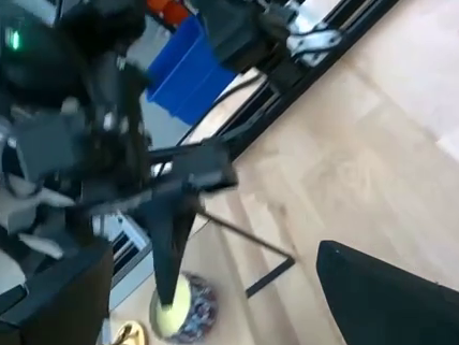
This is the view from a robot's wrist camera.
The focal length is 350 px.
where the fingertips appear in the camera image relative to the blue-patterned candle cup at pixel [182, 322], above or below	above
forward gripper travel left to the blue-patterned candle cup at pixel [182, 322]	5 inches
